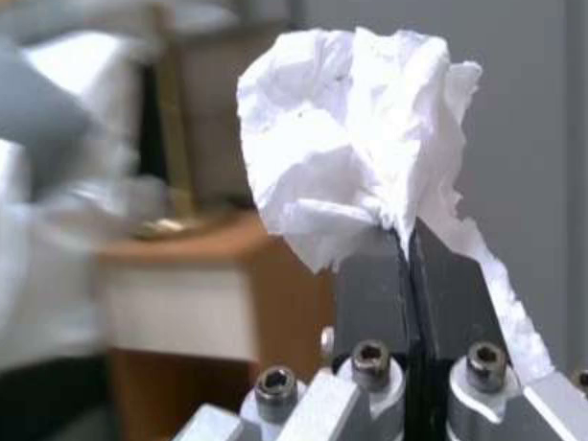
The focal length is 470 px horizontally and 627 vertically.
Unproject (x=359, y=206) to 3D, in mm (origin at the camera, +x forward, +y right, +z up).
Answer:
(134, 19, 3)

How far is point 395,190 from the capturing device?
0.416 ft

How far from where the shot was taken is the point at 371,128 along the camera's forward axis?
0.457ft

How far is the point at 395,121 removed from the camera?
0.444ft

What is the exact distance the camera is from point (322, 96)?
15.0 cm

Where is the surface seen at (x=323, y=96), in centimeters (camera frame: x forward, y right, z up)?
(15.0, 1.0, 3.0)

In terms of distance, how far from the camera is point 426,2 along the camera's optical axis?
84.3 cm

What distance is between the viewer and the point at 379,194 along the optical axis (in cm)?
13.1

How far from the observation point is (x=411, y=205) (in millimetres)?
124

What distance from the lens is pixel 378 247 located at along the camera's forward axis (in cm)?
12.2

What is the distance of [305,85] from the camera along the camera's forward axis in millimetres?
151

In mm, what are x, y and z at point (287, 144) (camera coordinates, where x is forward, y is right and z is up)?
(141, -2, 17)
